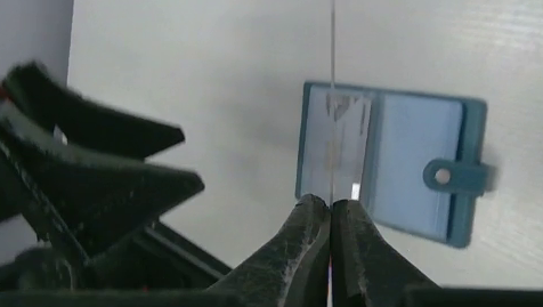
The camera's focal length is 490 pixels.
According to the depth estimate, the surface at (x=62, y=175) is 11.4 inches from the camera.
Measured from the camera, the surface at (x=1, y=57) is 29.1 inches away.
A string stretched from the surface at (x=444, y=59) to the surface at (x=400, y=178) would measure 3.6 inches.
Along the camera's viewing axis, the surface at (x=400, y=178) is 13.9 inches out.
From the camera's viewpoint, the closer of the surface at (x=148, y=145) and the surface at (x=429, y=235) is the surface at (x=429, y=235).
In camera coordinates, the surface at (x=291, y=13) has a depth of 17.1 inches.
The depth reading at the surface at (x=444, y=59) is 13.1 inches.
